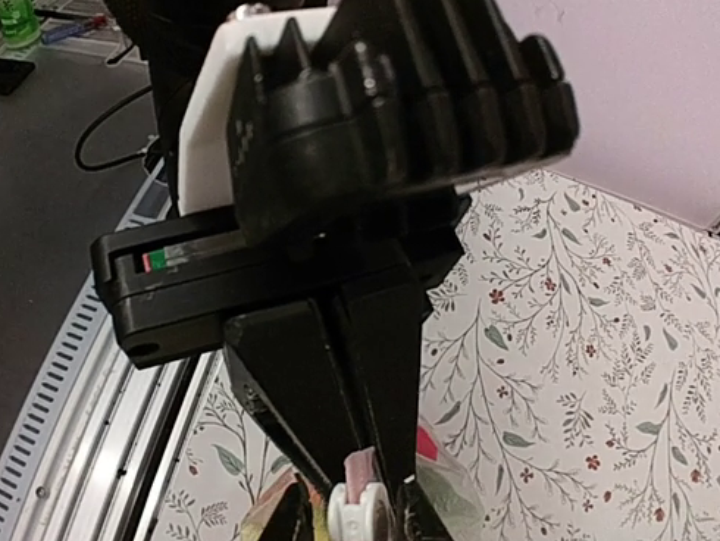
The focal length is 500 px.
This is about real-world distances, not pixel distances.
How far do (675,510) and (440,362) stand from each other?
0.32 metres

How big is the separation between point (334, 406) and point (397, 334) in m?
0.02

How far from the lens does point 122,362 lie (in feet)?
1.39

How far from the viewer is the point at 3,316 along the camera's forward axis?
1.363 ft

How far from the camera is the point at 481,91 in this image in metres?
0.04

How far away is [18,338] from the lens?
40.8 cm

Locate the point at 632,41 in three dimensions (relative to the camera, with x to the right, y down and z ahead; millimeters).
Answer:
(350, -285, 527)

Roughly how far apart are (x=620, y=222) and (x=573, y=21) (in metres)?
0.28

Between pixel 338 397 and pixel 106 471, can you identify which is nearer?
pixel 338 397

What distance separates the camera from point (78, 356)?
16.31 inches

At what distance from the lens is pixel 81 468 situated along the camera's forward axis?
36.3cm

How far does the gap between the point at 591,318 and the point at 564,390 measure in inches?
4.11

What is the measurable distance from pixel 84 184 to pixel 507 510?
56.7cm

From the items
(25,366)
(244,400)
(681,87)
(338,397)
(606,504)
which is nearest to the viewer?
(338,397)

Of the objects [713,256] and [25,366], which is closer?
[25,366]

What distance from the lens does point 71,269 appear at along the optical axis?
1.504ft

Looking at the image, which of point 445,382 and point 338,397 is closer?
point 338,397

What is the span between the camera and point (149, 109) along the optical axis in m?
0.60

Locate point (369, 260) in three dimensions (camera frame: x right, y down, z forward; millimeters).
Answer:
(2, -2, 118)

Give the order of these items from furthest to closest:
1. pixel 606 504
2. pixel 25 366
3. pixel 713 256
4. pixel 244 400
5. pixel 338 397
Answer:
pixel 713 256 → pixel 606 504 → pixel 25 366 → pixel 244 400 → pixel 338 397

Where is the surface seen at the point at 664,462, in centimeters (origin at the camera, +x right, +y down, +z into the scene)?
(33.5, 21.5, 45.6)

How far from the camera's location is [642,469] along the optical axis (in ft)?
1.47
